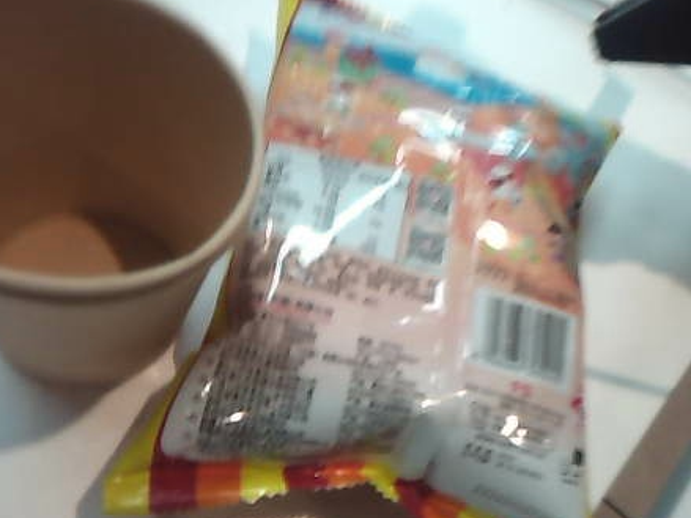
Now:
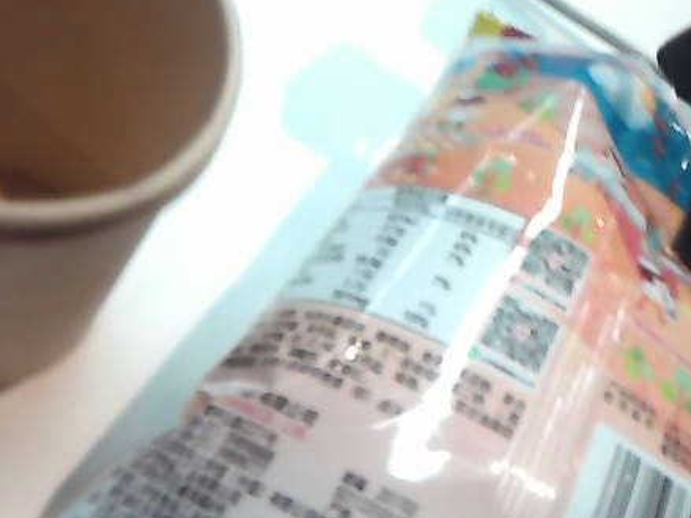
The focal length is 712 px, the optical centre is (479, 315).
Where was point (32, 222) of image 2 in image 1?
[122, 286]
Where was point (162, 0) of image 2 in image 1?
[203, 87]
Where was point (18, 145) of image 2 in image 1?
[109, 193]
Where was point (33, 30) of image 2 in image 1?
[110, 111]
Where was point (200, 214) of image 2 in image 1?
hidden
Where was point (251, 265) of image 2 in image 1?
hidden
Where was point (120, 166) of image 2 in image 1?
[187, 207]
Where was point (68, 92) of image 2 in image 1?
[142, 153]
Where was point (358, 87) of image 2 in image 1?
hidden
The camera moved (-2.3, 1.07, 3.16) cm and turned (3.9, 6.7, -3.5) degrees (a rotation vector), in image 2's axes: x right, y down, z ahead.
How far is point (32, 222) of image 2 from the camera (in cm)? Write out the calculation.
Same point in image 1: (122, 286)
Lens distortion: small
Without the rotation = (122, 286) rotated by (-3.9, -6.7, 3.5) degrees = (13, 308)
Parallax in y = 308 - 222 = 86 px
Pixels from centre = 308 - 315 = -7 px
Depth = (focal length × move down - pixels from centre × move ahead) / parallax = (712 × 1.07 - (-7) × 3.16) / 86 = (761.84 - (-22.12)) / 86 = 783.96 / 86 = 9.1 cm
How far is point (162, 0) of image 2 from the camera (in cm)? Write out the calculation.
Same point in image 1: (203, 87)
Lens distortion: small
Without the rotation = (203, 87) rotated by (-3.9, -6.7, 3.5) degrees = (123, 110)
Parallax in y = 110 - 0 = 110 px
Pixels from centre = 110 - 315 = -205 px
Depth = (focal length × move down - pixels from centre × move ahead) / parallax = (712 × 1.07 - (-205) × 3.16) / 110 = (761.84 - (-647.8)) / 110 = 1409.64 / 110 = 12.8 cm
